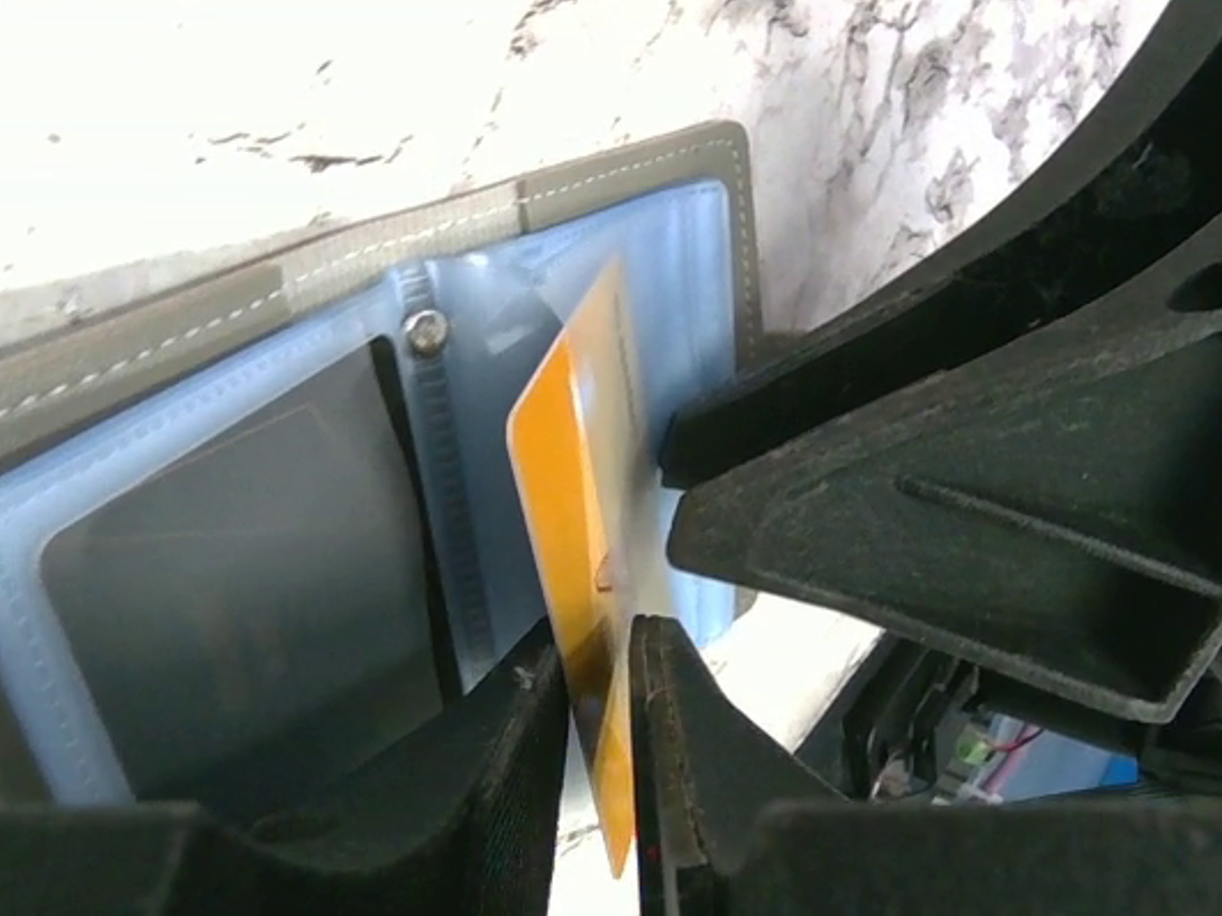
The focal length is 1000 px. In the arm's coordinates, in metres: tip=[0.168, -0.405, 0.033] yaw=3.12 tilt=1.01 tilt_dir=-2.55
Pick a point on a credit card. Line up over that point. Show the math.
Credit card: pixel (576, 431)
Where the gripper would land: (520, 606)
Error right in the image ~ -0.010 m (measured parallel to the ground, though from here the point appears right of the landing spot)
Error up in the image ~ 0.034 m
Image right, in the arm's axes = (cos(yaw), sin(yaw)) = (cos(3.12), sin(3.12)) = (-1.000, 0.022)
Image up, in the arm's axes = (-sin(yaw), cos(yaw)) = (-0.022, -1.000)
Move = error right * image right + error up * image up = -0.010 * (-1.000, 0.022) + 0.034 * (-0.022, -1.000) = (0.009, -0.034) m
New position = tip + move = (0.168, -0.405) + (0.009, -0.034) = (0.177, -0.439) m
Length of the move = sqrt(0.009**2 + (-0.034)**2) = 0.035 m
Lined up to begin with (within 0.02 m)? 0.035 >= 0.02, so no
